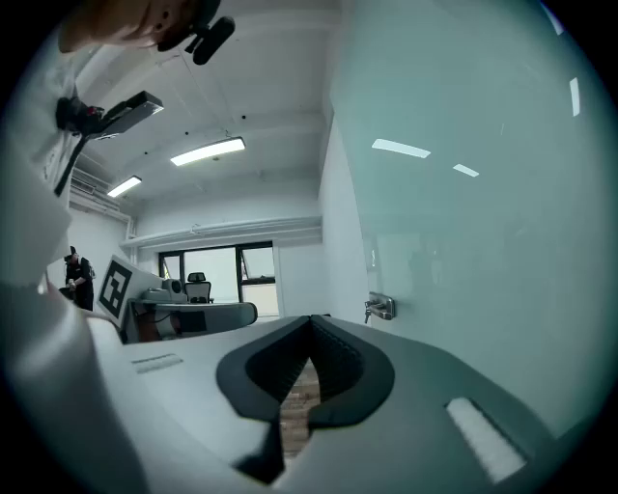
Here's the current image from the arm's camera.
- Give a pixel on a handle, and its distance along the optical axis in meters.
= (x=379, y=307), 0.47 m
- Can you tell how far point (x=377, y=242) is from the camera? Give it in meters. Number only.
= 0.53
